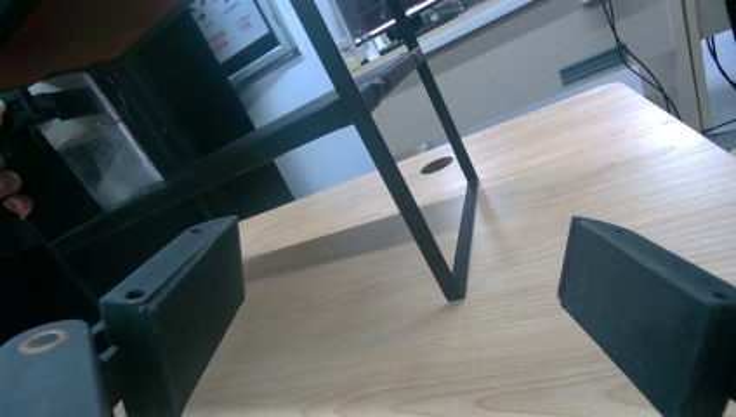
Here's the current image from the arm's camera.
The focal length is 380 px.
Input: Can you see whether the surface at <509, 117> or the surface at <608, 327> is farther from the camera?
Output: surface at <509, 117>
Input: The surface at <294, 101> is how far from the camera? [m]
Output: 1.84
Input: Measure the straight-line distance from the surface at <490, 176> to the surface at <460, 129>. [m]
Output: 1.32
Input: Q: distance between the surface at <176, 49> and the surface at <509, 117>? [m]
Output: 1.47
